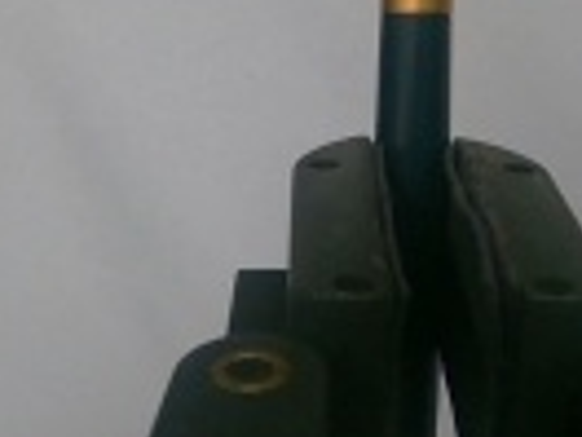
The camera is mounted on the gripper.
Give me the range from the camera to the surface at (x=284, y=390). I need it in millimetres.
67 mm from the camera.
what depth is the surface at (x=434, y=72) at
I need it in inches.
About 3.4 in from the camera.
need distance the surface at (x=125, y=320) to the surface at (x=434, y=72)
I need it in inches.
My estimate is 4.9 in.
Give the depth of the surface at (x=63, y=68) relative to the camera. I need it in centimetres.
The depth is 22.6 cm.
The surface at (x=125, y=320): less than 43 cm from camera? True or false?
True
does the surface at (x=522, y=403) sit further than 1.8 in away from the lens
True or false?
True
